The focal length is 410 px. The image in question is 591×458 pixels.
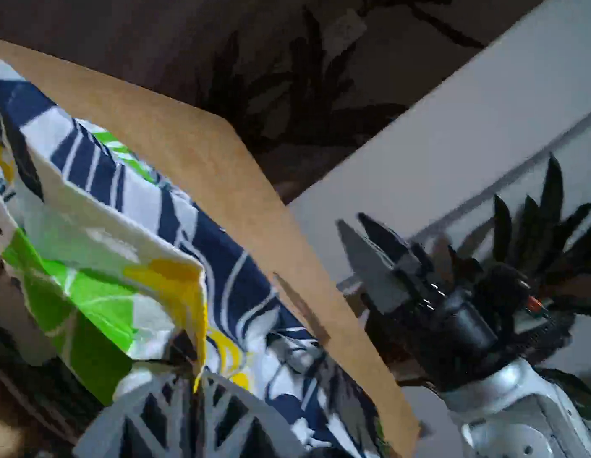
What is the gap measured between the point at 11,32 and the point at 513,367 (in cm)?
112.2

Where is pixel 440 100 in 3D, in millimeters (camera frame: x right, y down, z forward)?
(277, -244, 823)

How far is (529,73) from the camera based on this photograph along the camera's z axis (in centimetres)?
76.4

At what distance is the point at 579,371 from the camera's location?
1.183 m

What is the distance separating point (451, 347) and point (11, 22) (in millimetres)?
1063

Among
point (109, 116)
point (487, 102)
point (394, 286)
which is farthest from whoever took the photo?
point (487, 102)

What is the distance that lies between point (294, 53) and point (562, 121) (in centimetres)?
72.7

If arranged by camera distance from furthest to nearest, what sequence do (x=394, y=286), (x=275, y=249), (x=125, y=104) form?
(x=275, y=249)
(x=125, y=104)
(x=394, y=286)

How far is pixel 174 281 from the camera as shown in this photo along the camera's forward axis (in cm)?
13.6

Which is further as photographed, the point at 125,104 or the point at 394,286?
the point at 125,104

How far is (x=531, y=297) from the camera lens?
34.3 cm

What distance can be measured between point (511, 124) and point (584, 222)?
0.464 meters

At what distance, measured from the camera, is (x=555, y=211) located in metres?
1.024

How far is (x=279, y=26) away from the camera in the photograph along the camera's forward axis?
119.1cm

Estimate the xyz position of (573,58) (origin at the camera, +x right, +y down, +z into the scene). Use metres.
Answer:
(0.505, -0.305, 0.733)

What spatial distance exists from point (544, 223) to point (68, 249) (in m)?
1.132

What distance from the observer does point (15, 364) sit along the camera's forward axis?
156 mm

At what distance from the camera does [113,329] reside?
0.122m

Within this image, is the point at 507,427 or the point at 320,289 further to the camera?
the point at 320,289

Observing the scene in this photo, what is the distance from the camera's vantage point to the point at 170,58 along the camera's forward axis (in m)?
1.215

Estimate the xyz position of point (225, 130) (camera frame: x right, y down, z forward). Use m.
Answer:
(-0.113, -0.170, 0.697)

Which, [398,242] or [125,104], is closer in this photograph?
[398,242]

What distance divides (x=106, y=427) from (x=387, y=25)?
4.231 feet
